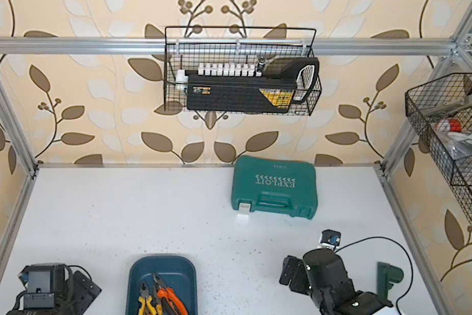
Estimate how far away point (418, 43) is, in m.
0.94
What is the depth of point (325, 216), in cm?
111.2
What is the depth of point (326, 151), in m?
1.23
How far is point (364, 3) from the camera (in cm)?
87.5
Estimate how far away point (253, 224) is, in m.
1.09
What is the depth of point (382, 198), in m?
1.16
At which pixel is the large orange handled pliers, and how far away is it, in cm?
(171, 300), 91.7 cm
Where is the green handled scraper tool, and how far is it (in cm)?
(387, 275), 95.9 cm
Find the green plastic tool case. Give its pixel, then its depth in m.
(259, 184), 1.122 m
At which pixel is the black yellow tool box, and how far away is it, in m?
(273, 91), 0.853 m
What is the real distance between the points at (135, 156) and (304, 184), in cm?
54.8
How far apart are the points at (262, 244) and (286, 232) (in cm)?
9.1
